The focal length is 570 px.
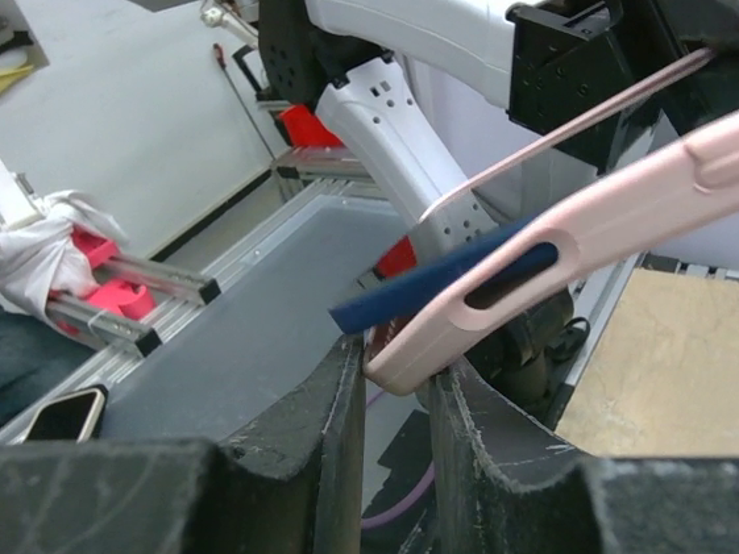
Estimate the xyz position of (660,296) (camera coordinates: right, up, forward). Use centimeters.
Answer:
(30.7, -2.1, 58.3)

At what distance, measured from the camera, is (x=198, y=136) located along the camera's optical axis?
9.253 ft

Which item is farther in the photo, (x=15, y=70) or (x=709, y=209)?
(x=15, y=70)

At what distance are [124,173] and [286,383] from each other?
2256 millimetres

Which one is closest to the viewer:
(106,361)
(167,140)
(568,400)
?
(568,400)

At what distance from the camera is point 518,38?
0.874 ft

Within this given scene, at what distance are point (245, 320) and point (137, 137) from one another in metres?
2.139

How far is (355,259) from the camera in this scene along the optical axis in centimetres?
79.8

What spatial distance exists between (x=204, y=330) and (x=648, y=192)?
732 millimetres

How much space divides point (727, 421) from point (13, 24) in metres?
2.631

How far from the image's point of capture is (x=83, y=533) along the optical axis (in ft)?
0.104

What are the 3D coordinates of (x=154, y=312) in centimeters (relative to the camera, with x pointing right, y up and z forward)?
(-30.3, -5.0, 82.9)

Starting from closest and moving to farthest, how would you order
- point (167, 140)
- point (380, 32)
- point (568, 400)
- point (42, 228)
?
point (380, 32), point (568, 400), point (42, 228), point (167, 140)

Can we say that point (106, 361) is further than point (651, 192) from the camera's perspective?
Yes

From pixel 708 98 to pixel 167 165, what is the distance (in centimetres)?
283.2

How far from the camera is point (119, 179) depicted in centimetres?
256.3

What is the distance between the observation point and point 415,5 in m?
0.317

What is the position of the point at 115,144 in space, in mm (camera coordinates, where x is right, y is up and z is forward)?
(-1091, 573, 2521)

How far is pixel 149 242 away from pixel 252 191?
25.28 inches

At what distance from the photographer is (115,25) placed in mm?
2422

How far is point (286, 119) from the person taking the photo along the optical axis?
133.7cm

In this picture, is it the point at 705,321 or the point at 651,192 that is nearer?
the point at 651,192

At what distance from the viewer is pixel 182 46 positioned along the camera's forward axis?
2.668 m
